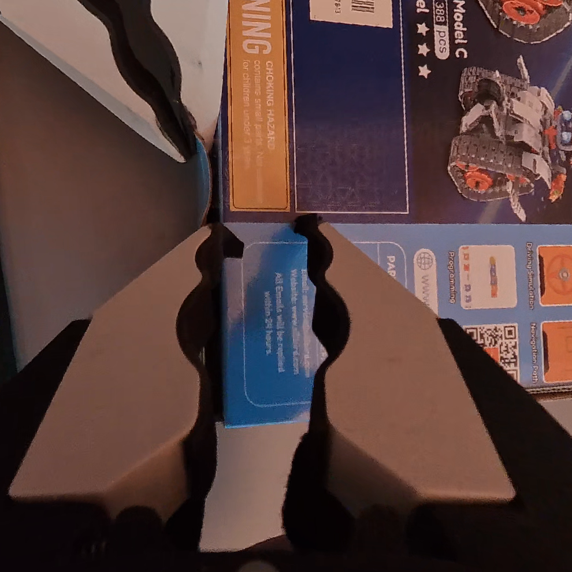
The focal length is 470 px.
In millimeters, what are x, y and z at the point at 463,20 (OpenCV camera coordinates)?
(64, -97, 169)

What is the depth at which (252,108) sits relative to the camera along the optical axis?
14.8 centimetres

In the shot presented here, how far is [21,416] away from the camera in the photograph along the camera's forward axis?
7.1 cm

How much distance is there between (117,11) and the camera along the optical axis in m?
0.120

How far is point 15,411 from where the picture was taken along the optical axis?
0.072 m

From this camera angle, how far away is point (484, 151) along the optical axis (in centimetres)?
17.0

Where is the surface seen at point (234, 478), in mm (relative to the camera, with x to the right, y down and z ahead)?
(-23, 82, 202)

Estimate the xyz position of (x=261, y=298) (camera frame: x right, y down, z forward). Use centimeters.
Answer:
(-0.8, 0.3, 14.8)

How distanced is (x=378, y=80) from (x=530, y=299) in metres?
0.095

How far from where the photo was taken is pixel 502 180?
0.562 ft

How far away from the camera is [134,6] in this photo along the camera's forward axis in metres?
0.186

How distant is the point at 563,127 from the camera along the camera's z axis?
0.179 meters

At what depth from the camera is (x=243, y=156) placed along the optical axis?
0.147 meters
